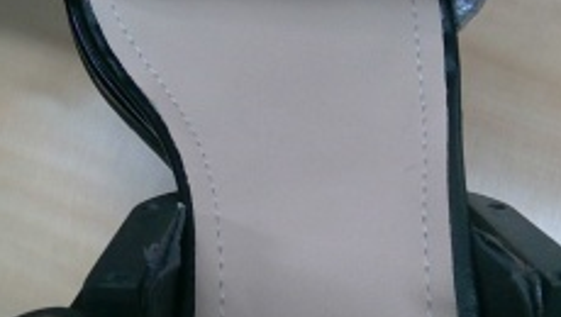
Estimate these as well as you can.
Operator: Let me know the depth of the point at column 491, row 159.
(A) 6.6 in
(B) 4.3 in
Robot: (A) 6.6 in
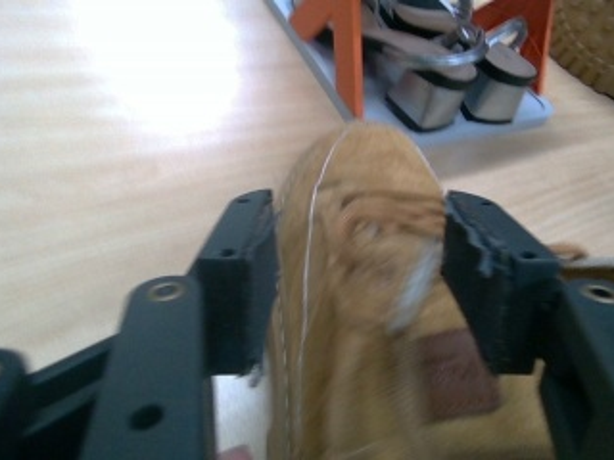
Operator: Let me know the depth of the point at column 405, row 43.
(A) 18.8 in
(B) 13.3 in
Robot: (B) 13.3 in
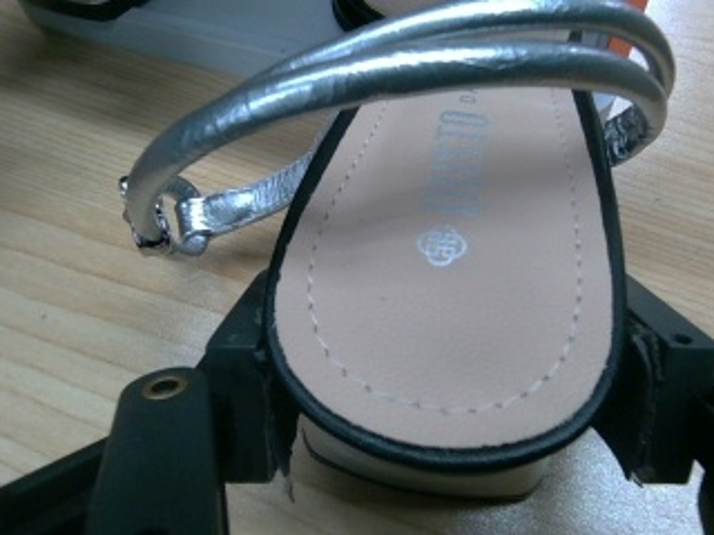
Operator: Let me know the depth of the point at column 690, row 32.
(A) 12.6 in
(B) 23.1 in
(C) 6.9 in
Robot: (C) 6.9 in
